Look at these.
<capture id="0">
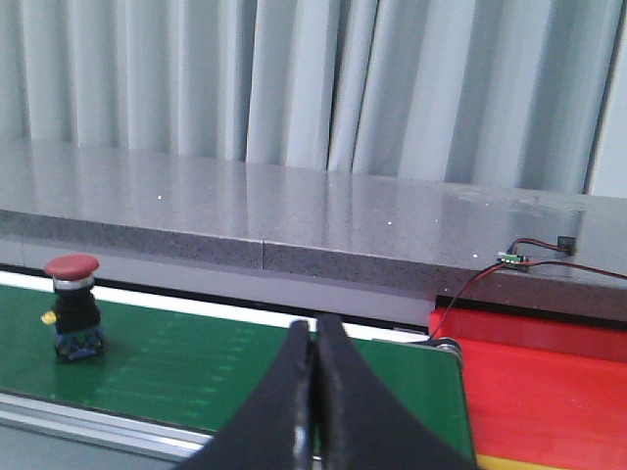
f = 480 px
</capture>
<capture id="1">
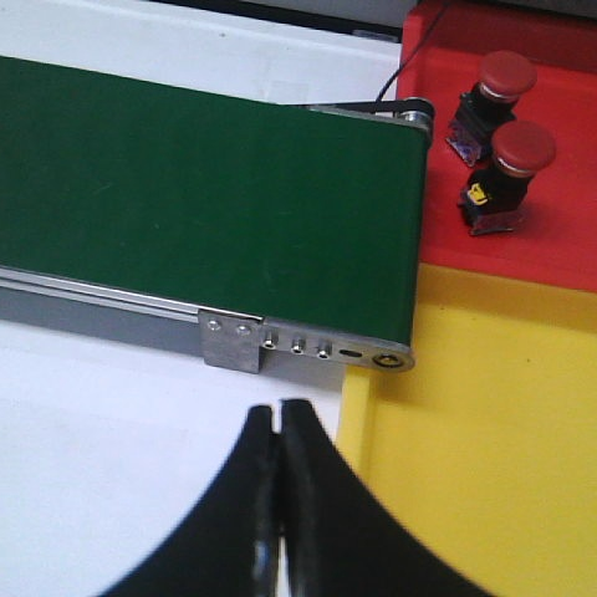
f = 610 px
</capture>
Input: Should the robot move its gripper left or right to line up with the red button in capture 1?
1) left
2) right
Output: 2)
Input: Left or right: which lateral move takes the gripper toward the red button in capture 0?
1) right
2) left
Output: 2)
